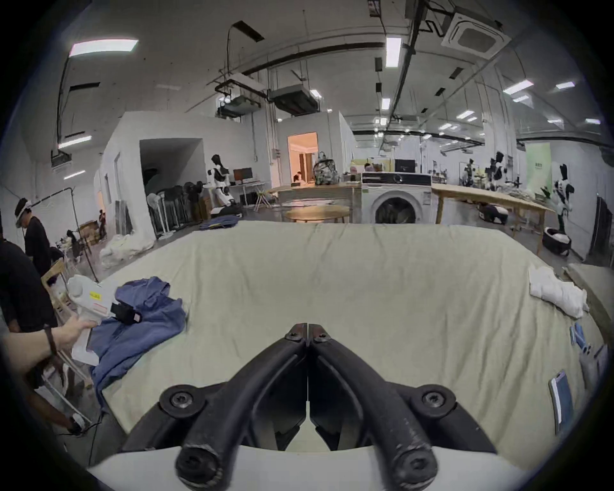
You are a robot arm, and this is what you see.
[INFO] washing machine pixel: column 395, row 203
